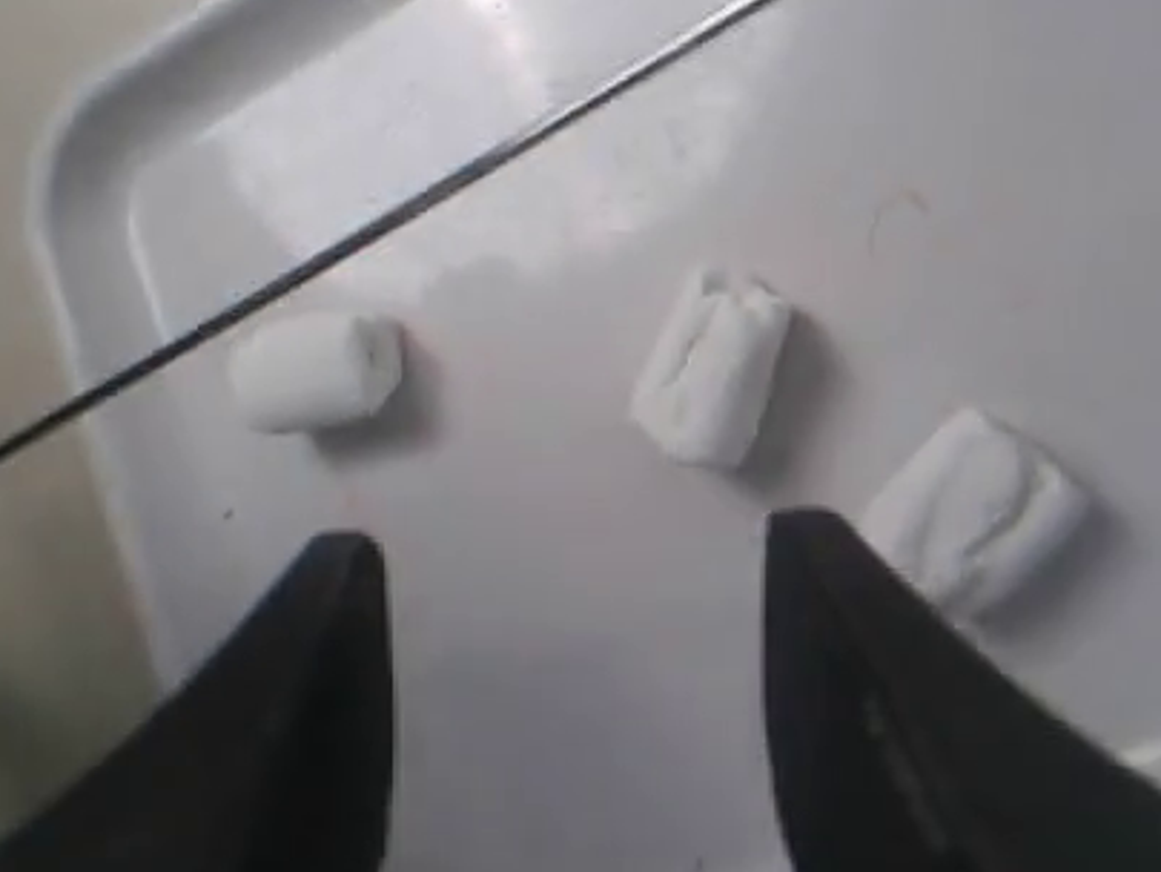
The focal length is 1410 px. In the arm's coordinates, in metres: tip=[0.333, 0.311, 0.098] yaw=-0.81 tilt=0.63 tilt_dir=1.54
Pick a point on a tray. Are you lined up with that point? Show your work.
Tray: pixel (1110, 164)
Where the gripper would land, going straight down: (879, 515)
Offset right in the picture ≈ 0.034 m
Offset up in the picture ≈ 0.053 m
Picture right, in the arm's axes = (cos(yaw), sin(yaw)) = (cos(-0.81), sin(-0.81)) = (0.689, -0.724)
Picture up, in the arm's axes = (-sin(yaw), cos(yaw)) = (0.724, 0.689)
Move = offset right × picture right + offset up × picture up = 0.034 × (0.689, -0.724) + 0.053 × (0.724, 0.689) = (0.062, 0.012) m
Target = tip + move = (0.333, 0.311) + (0.062, 0.012) = (0.395, 0.323) m
Distance to move = √(0.062² + 0.012²) = 0.063 m
Lined up (within 0.02 m)? 0.063 ≥ 0.02, so no
